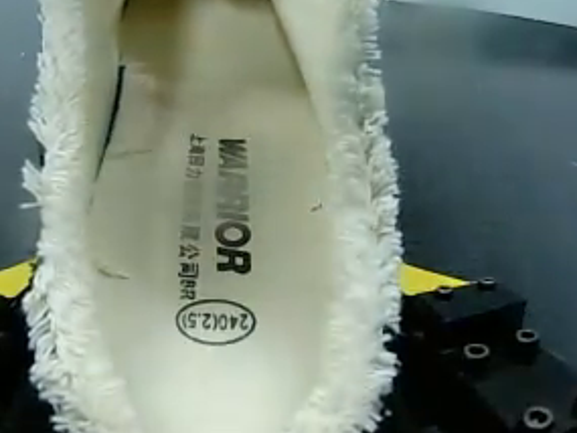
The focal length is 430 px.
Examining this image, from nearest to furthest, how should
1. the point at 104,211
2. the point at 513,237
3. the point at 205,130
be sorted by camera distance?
the point at 104,211, the point at 205,130, the point at 513,237

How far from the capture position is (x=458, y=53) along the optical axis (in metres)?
0.241

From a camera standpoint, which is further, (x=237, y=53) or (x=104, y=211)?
(x=237, y=53)

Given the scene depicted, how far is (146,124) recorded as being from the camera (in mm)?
124

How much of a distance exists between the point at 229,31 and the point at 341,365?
0.411 ft

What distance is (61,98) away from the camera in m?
0.077

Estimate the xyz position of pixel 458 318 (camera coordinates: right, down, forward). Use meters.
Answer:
(0.033, 0.021, 0.077)

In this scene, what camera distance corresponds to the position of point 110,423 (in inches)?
2.32

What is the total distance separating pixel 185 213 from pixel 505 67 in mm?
227

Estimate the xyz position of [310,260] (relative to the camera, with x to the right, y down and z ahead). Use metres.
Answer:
(0.006, 0.011, 0.106)

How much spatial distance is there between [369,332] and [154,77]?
106mm

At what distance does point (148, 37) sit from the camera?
14.1 cm

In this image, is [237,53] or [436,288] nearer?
[436,288]

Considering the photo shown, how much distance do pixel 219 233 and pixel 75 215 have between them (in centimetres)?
4.1

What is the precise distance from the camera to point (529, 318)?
0.128 metres

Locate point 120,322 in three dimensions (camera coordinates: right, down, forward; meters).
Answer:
(-0.035, 0.025, 0.087)

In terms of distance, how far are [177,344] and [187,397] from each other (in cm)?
1.3

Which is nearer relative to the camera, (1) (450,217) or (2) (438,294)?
(2) (438,294)

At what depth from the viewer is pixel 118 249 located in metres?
0.099

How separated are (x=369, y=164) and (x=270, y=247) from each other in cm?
3.4

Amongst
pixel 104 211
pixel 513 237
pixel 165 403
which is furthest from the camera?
pixel 513 237

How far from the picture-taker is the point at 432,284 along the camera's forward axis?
9.6cm

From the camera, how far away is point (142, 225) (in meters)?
0.105
